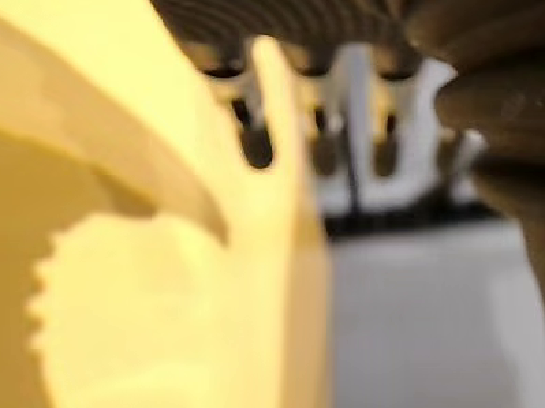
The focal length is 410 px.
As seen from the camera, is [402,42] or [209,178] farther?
[209,178]

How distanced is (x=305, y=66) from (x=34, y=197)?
2.95 inches

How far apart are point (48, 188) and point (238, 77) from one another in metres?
0.055

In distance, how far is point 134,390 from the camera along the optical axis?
0.122m

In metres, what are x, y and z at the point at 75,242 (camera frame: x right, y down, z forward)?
(-0.048, 0.010, 0.112)

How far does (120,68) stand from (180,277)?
0.231 ft

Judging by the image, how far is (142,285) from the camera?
0.134m

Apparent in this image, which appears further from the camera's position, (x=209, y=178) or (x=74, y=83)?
(x=209, y=178)

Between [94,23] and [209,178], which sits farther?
[209,178]

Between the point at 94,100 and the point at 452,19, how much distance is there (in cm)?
10.0

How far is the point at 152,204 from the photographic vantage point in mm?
146

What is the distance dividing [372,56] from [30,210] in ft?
0.305

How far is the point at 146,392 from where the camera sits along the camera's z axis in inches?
5.03

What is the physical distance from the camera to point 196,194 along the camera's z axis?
177 mm

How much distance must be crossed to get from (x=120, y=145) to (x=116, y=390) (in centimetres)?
7.0

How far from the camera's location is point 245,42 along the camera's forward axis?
0.105m

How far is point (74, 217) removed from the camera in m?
0.113

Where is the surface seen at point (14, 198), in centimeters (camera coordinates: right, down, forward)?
(-5.4, 0.0, 9.9)

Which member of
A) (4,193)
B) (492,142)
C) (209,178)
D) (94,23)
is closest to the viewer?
(492,142)

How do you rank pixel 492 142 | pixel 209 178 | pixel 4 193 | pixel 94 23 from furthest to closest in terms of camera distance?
pixel 209 178 > pixel 94 23 > pixel 4 193 > pixel 492 142

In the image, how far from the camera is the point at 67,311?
0.346ft

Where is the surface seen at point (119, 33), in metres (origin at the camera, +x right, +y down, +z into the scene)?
(-0.045, -0.051, 0.142)

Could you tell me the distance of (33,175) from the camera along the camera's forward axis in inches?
4.11
